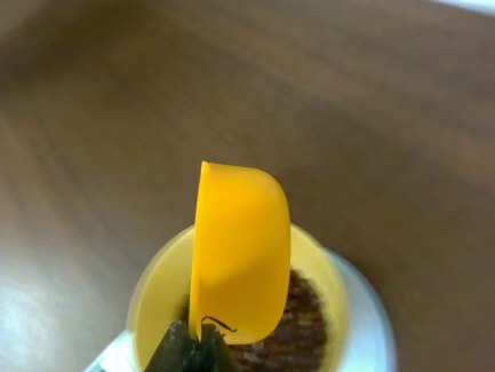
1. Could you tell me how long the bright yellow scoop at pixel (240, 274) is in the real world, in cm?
5.8 centimetres
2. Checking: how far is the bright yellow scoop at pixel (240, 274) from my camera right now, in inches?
4.2 inches
